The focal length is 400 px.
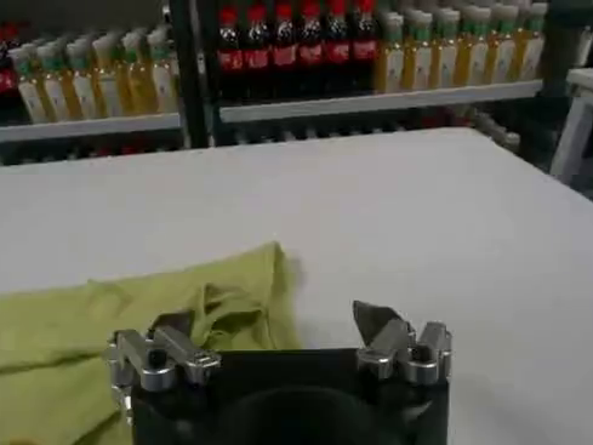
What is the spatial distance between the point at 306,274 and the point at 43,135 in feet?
3.441

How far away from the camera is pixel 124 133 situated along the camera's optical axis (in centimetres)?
126.6

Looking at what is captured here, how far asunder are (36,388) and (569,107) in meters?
1.268

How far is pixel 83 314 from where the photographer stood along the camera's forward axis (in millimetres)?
313

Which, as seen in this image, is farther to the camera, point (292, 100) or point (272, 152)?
point (292, 100)

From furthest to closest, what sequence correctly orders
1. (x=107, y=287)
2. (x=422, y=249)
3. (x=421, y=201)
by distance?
(x=421, y=201)
(x=422, y=249)
(x=107, y=287)

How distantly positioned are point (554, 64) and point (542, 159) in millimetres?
256

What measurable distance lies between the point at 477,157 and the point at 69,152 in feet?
4.086

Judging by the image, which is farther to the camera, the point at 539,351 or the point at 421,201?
the point at 421,201

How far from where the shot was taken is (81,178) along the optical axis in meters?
0.555

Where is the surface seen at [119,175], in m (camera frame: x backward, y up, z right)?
(-0.563, 0.068, -0.256)

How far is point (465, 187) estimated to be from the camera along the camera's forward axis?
496 millimetres

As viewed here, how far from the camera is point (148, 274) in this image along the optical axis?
0.360m

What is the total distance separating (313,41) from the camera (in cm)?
106.2

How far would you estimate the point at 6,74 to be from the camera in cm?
101.3

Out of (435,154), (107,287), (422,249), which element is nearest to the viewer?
(107,287)

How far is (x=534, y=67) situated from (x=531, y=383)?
1137 millimetres

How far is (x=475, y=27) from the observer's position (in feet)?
3.545

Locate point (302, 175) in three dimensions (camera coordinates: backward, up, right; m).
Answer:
(-0.543, 0.063, 0.007)

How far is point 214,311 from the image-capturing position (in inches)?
12.18

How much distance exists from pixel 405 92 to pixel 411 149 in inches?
22.87

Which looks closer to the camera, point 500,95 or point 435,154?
point 435,154

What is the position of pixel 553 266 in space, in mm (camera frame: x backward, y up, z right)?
(-359, -38, 221)
